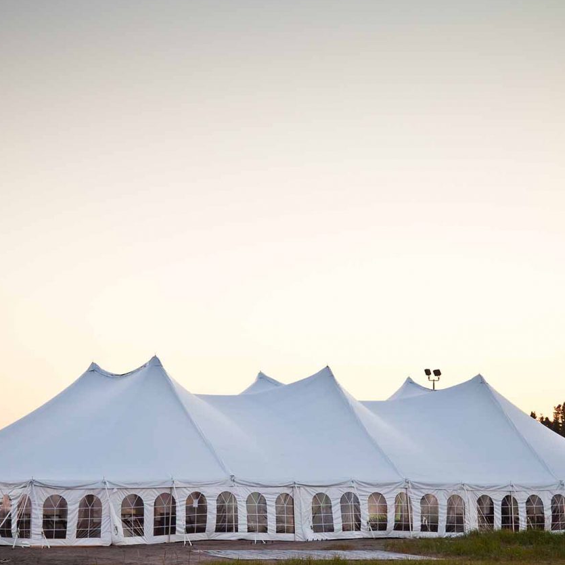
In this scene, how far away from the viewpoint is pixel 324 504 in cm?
2604

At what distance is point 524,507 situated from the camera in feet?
91.5

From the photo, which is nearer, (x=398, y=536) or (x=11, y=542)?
(x=11, y=542)

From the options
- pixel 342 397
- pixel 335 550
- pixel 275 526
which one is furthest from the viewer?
pixel 342 397

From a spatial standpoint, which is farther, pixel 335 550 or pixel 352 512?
pixel 352 512

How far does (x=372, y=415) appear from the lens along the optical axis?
31.3 metres

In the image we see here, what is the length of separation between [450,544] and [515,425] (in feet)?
36.2

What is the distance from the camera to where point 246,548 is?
72.5 ft

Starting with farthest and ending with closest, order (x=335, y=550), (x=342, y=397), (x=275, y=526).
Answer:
(x=342, y=397) > (x=275, y=526) > (x=335, y=550)

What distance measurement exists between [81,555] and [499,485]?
13.9 meters

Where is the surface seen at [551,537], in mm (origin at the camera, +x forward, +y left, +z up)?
(23114, -7167, -6811)

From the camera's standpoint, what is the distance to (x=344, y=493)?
26.2 m

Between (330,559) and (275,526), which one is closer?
(330,559)

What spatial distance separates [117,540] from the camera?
22.5 m

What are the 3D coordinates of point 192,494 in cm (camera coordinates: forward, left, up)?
(2406, 250, -592)

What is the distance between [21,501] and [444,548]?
10.8 m

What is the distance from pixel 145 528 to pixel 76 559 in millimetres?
4694

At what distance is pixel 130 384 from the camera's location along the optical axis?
28062 mm

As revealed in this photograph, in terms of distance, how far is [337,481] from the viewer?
85.4 ft

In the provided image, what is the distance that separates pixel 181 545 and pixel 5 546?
14.7ft

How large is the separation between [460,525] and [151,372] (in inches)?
433

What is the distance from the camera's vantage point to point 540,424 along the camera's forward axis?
32.8m

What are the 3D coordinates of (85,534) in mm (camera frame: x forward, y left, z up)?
(22418, 5115, -6561)
